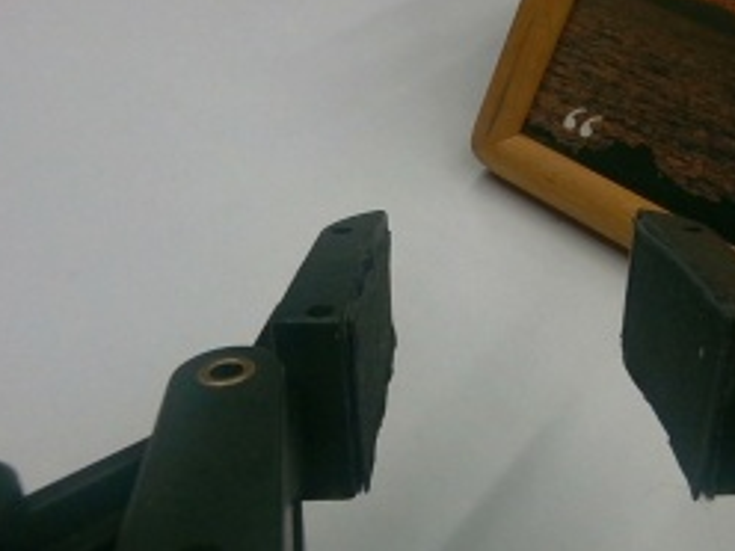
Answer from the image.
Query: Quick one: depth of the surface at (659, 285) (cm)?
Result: 9.1
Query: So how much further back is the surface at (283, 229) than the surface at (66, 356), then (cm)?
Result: 2.9
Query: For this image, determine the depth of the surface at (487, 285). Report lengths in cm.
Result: 18.2
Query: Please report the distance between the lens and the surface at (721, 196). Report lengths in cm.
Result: 17.2
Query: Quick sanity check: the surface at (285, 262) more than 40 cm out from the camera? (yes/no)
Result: No
